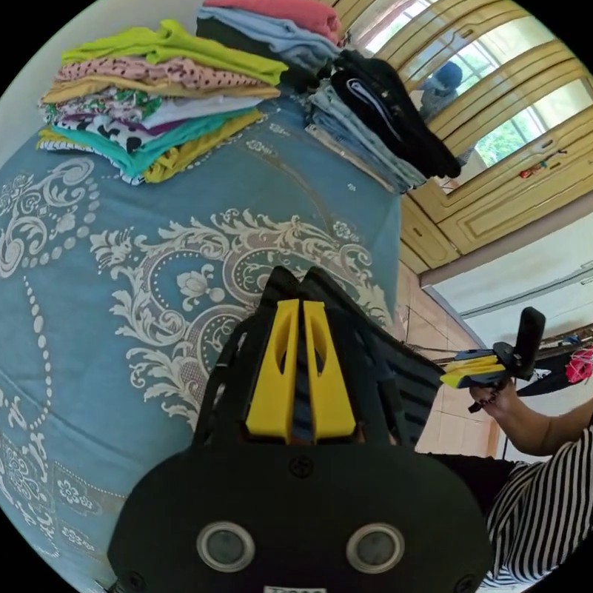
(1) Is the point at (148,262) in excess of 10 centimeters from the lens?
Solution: yep
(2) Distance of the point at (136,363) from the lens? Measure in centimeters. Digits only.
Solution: 15.9
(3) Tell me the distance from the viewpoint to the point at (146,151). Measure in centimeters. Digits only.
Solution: 16.9
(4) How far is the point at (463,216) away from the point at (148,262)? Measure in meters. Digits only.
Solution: 1.299
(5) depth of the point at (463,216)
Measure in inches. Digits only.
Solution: 33.5
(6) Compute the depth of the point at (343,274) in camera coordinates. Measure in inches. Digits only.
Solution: 12.2
